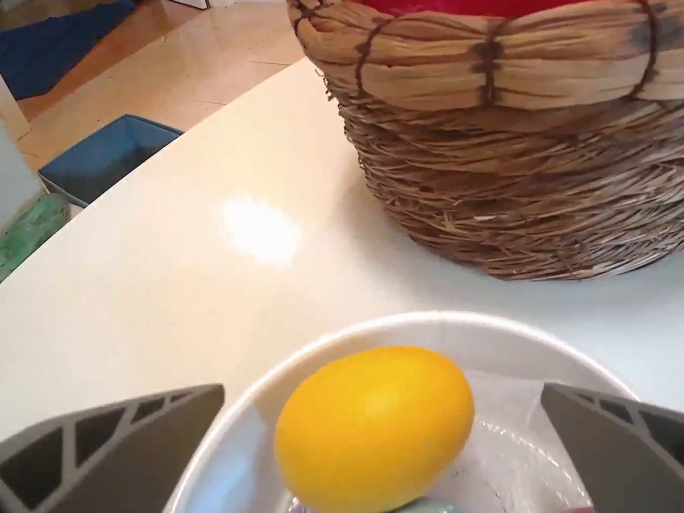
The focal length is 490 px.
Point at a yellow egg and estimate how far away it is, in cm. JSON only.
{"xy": [374, 425], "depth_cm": 11.4}
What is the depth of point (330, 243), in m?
0.26
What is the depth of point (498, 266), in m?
0.22
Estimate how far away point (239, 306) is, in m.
0.24
